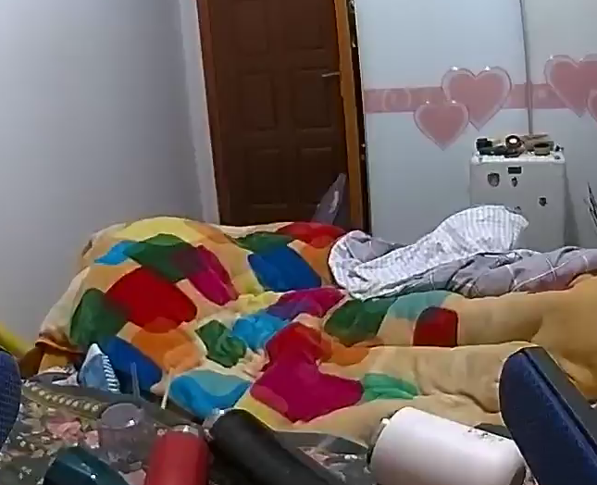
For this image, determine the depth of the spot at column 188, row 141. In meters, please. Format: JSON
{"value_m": 3.120}
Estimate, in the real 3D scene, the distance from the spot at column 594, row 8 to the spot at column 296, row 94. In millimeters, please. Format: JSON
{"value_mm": 1601}
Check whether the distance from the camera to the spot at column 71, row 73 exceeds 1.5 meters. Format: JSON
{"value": true}
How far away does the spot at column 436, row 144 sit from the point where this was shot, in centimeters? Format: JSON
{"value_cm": 228.6}
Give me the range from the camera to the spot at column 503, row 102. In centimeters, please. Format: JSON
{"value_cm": 215.5}
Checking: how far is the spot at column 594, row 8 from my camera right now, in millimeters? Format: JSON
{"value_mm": 1930}
